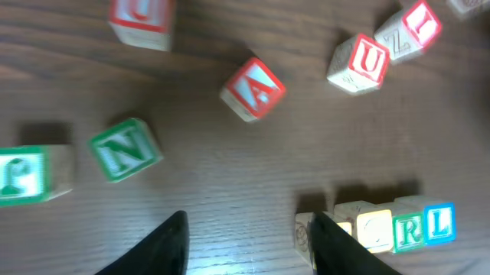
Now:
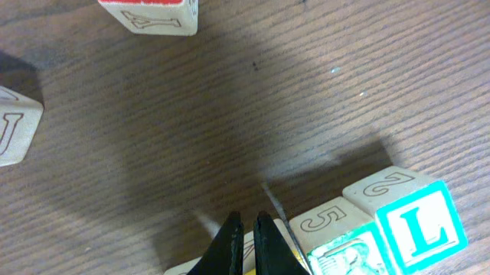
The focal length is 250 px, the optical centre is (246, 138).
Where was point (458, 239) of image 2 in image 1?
[452, 234]
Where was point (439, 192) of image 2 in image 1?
[450, 207]
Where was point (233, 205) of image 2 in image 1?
[342, 188]
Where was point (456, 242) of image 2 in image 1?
[451, 235]
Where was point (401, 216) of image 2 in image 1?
[433, 213]
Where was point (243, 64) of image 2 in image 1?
[369, 116]
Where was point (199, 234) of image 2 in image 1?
[320, 198]
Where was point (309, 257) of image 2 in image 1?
[394, 219]
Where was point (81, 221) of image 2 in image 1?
[263, 168]
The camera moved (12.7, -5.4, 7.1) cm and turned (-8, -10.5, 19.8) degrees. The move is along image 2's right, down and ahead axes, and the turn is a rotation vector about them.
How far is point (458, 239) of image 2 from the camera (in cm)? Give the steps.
In image 1: (452, 234)
Lens distortion: small
Corrected for the turn = (452, 234) rotated by (8, 10.5, -19.8) degrees = (556, 116)
Parallax in y = 116 − 239 = -123 px
Pixels from centre = 116 − 138 = -22 px
Depth = (focal length × move down − pixels from centre × move ahead) / parallax = (250 × (-5.4) − (-22) × 7.1) / (-123) = (-1350 − (-156.2)) / (-123) = -1193.8 / (-123) = 9.7 cm
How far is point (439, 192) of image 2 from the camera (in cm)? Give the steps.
In image 1: (450, 207)
Lens distortion: small
Corrected for the turn = (450, 207) rotated by (8, 10.5, -19.8) degrees = (546, 86)
Parallax in x = 546 − 439 = 107 px
Pixels from centre = 546 − 246 = 300 px
Depth = (focal length × move right − pixels from centre × move ahead) / parallax = (250 × 12.7 − 300 × 7.1) / 107 = (3175 − 2130) / 107 = 1045 / 107 = 9.8 cm
